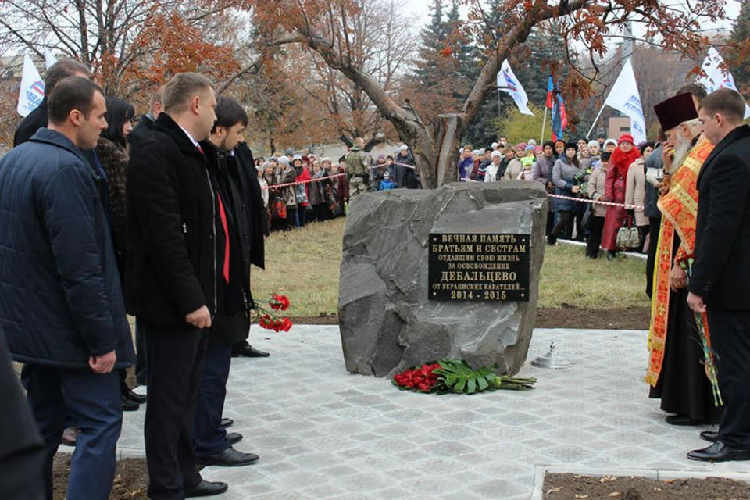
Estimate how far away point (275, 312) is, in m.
6.688
